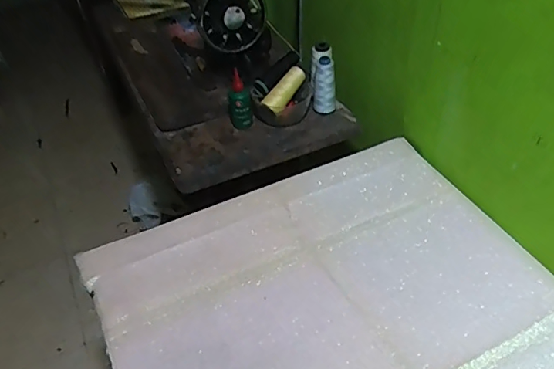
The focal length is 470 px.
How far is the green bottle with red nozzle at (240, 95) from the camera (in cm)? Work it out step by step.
Opposite edges: (235, 67), (242, 130)
Physical span ≈ 12.2 cm
Span in the image = sqrt((242 - 235)^2 + (130 - 67)^2) = 63 px
Depth = focal length * physical span / span in the image = 470 * 12.2 / 63 = 91.0 cm
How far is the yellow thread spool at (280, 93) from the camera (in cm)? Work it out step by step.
Opposite edges: (303, 70), (269, 108)
Physical span ≈ 10.3 cm
Span in the image = sqrt((303 - 269)^2 + (108 - 70)^2) = 51 px
Depth = focal length * physical span / span in the image = 470 * 10.3 / 51 = 94.9 cm
